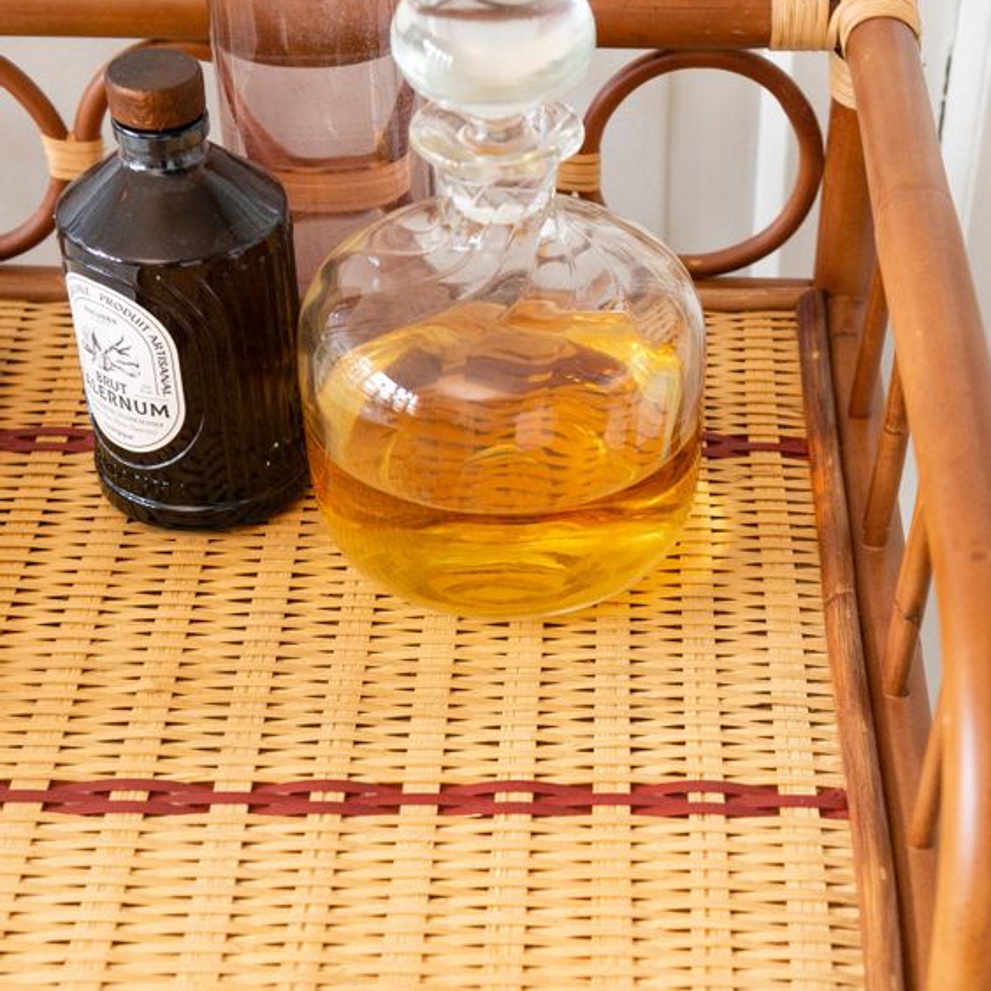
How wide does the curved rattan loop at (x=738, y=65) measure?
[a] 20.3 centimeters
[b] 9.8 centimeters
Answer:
[b] 9.8 centimeters
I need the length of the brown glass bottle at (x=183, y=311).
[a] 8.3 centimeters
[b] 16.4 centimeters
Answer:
[b] 16.4 centimeters
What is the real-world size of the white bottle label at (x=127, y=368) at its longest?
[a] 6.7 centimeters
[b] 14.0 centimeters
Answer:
[a] 6.7 centimeters
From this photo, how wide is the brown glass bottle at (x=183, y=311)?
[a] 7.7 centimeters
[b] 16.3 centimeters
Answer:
[a] 7.7 centimeters
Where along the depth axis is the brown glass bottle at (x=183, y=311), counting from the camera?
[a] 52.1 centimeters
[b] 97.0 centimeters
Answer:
[b] 97.0 centimeters
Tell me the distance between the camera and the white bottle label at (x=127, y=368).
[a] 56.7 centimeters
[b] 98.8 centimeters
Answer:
[b] 98.8 centimeters
